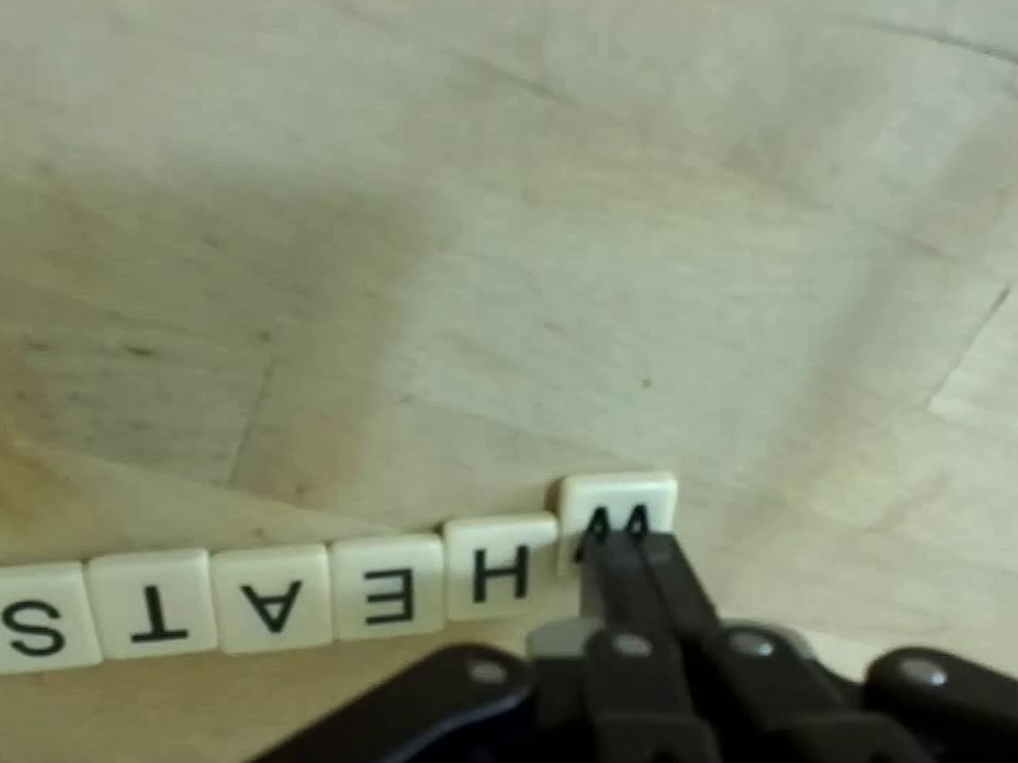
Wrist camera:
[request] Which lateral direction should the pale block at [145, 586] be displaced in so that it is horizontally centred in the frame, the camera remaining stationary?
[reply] right
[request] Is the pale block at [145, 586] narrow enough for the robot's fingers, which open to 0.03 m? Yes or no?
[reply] yes
